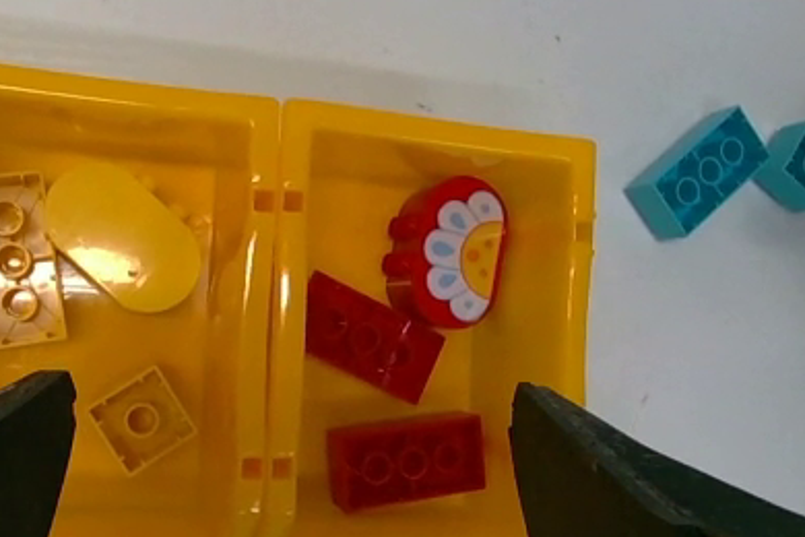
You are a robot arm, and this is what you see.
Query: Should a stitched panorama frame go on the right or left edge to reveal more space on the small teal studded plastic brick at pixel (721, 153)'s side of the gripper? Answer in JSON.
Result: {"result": "right"}
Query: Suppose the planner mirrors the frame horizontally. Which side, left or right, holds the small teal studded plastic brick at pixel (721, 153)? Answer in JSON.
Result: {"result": "left"}
